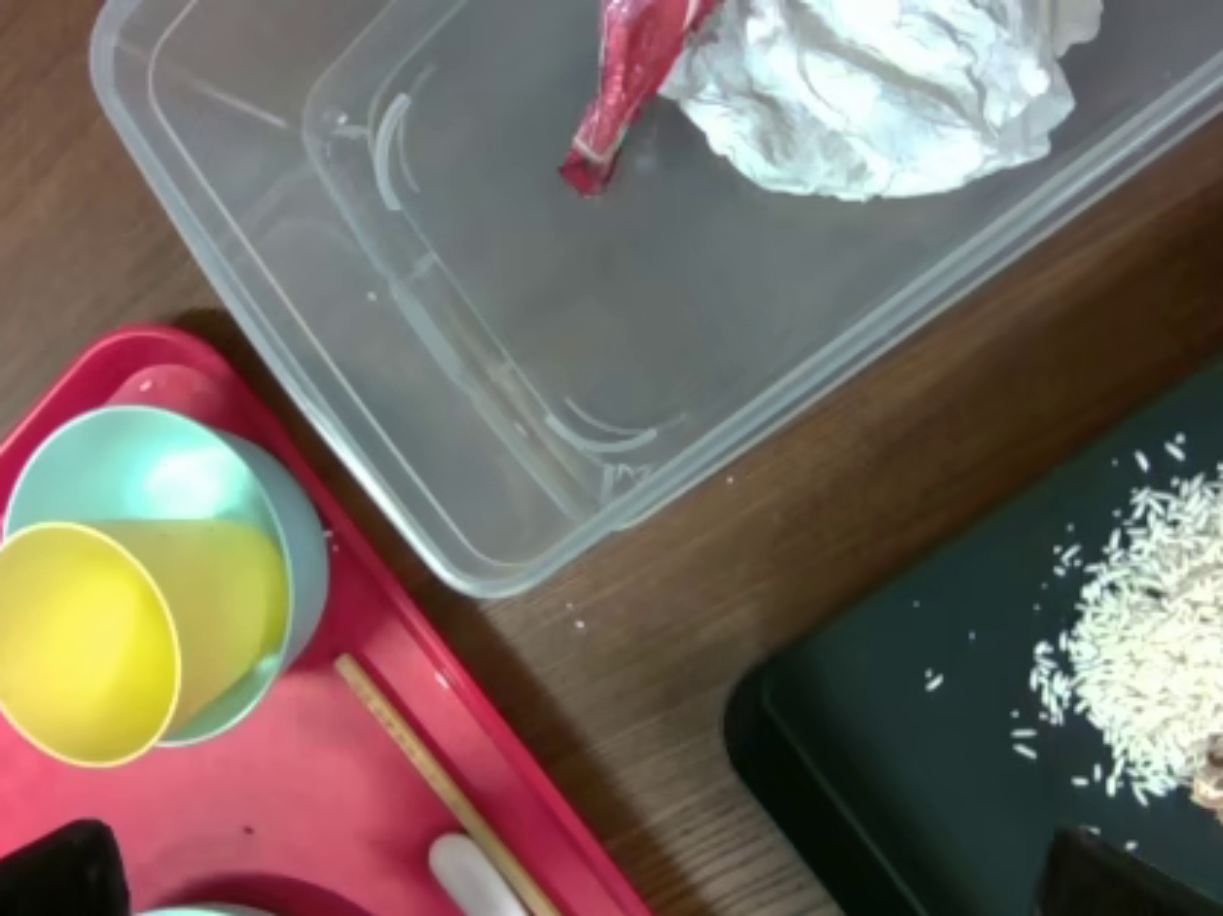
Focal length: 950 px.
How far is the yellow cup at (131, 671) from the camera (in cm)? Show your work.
Real size ≈ 7.2 cm
Opposite edges: (131, 523), (131, 757)
Size in the image = 757 - 523 = 234 px
Depth = focal length × real size / size in the image = 950 × 7.2 / 234 = 29.2 cm
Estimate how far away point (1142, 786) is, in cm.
29.4
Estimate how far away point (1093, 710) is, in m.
0.29
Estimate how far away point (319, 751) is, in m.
0.37
